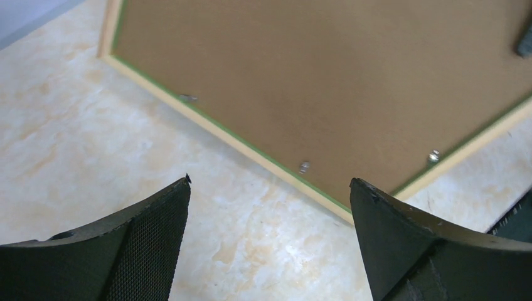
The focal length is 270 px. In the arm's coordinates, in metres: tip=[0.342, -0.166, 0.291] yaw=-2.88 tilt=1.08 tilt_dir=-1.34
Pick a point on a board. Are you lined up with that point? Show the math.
Board: at (342, 84)
Spot straight below the gripper: (259, 199)
Error right in the picture ~ 0.089 m
Error up in the picture ~ 0.123 m
Picture right, in the arm's axes = (cos(yaw), sin(yaw)) = (cos(-2.88), sin(-2.88)) = (-0.966, -0.259)
Picture up, in the arm's axes = (-sin(yaw), cos(yaw)) = (0.259, -0.966)
Move = error right * picture right + error up * picture up = 0.089 * (-0.966, -0.259) + 0.123 * (0.259, -0.966) = (-0.054, -0.142) m
Goal = tip + move = (0.342, -0.166) + (-0.054, -0.142) = (0.288, -0.308) m
Length of the move = sqrt((-0.054)**2 + (-0.142)**2) = 0.152 m
Lined up (within 0.02 m)? 0.152 >= 0.02, so no
